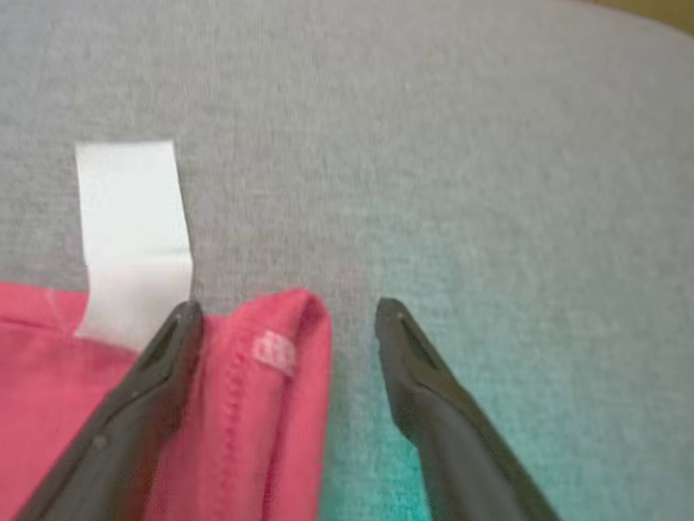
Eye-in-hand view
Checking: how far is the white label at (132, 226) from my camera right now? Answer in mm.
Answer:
104 millimeters, roughly.
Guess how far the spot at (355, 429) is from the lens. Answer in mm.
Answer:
About 98 millimeters.
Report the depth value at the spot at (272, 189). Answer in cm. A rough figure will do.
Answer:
The depth is 12 centimeters.
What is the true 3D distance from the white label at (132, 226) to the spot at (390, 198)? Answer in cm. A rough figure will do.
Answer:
7 centimeters
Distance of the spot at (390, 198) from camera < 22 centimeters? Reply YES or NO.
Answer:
YES
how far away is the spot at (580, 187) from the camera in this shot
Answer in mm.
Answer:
Estimated at 153 millimeters.
